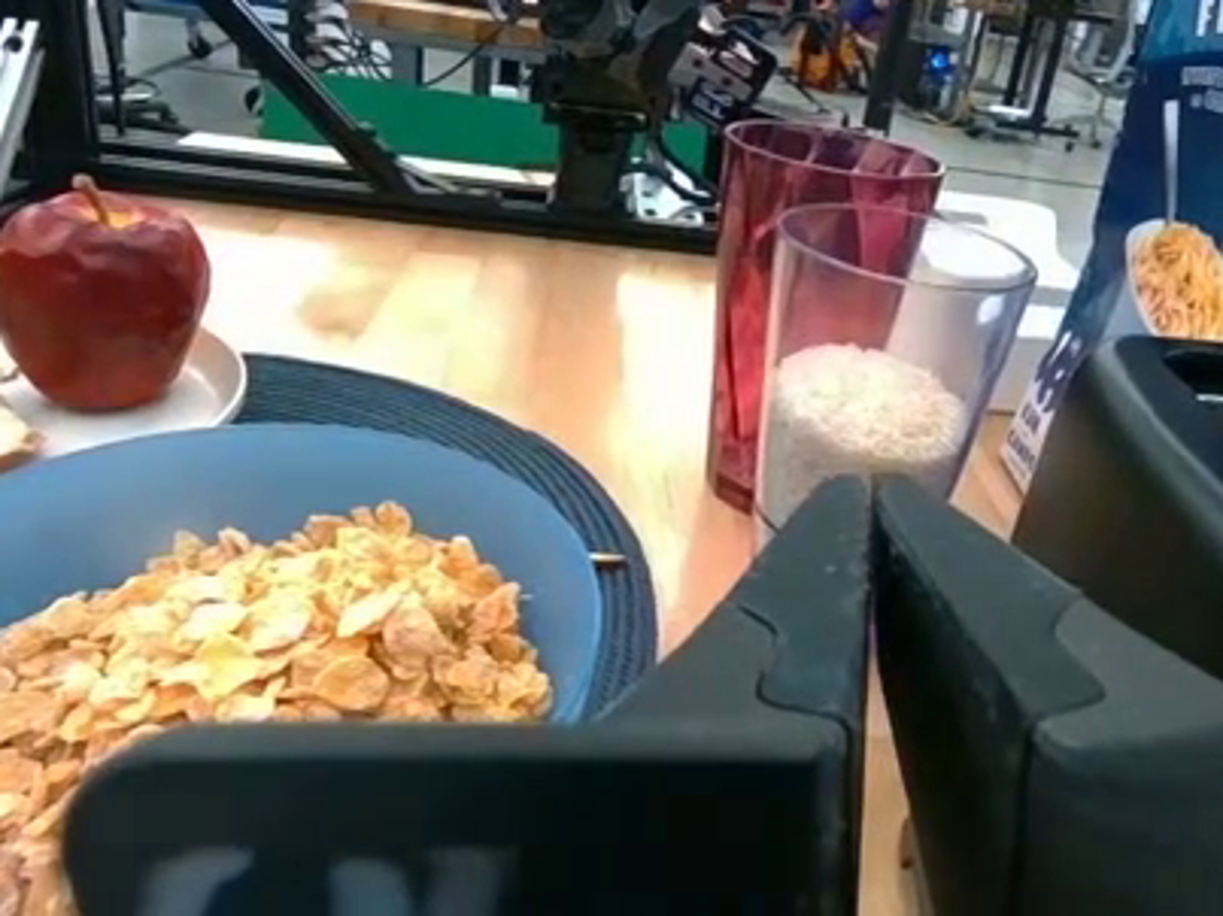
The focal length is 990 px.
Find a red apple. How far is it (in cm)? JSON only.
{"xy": [101, 259], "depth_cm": 38.4}
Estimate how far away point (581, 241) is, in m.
0.761
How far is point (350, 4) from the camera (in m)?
2.075
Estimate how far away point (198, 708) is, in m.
0.223
